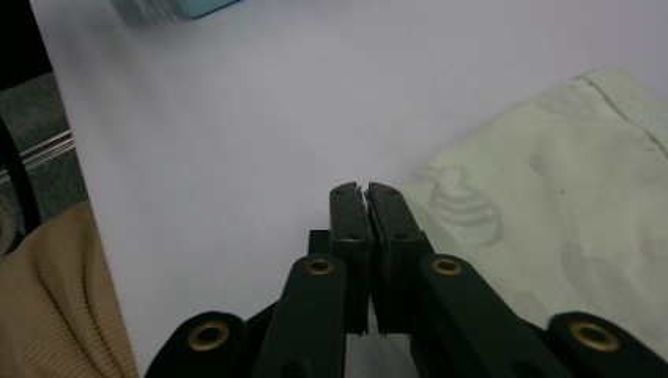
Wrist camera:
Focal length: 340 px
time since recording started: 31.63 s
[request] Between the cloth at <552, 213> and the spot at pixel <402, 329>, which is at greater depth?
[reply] the cloth at <552, 213>
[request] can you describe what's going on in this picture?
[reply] a black two-fingered gripper reaches over a plain white surface, next to a pale cloth with a faint printed pattern. some tan ribbed fabric shows at the lower left, and part of a teal object peeks in at the top.
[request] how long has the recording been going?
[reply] 31.63 s
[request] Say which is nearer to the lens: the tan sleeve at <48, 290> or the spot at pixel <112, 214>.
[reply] the spot at pixel <112, 214>
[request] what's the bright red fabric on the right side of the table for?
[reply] the fabric on the right isn't bright red, it's a pale cream or greenish color, and its purpose isn't clear from the photo.
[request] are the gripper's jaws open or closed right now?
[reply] they're closed, or very nearly so, with the tips together.
